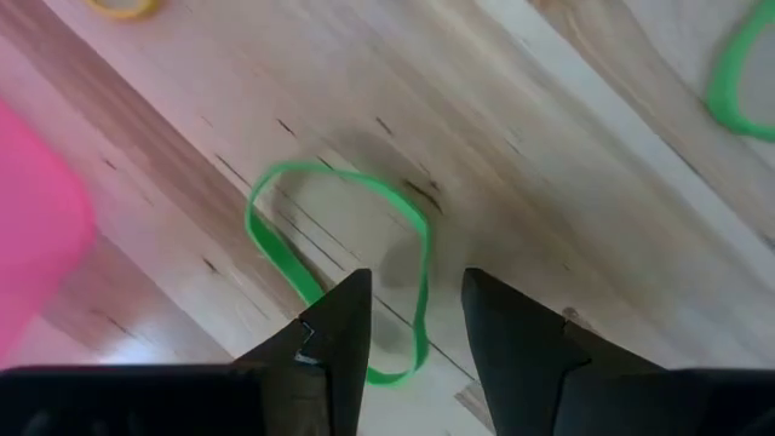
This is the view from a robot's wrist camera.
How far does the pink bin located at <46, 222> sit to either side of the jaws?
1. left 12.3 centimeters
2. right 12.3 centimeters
1.
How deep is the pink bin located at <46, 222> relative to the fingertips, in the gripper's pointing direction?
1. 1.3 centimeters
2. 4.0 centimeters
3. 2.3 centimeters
3.
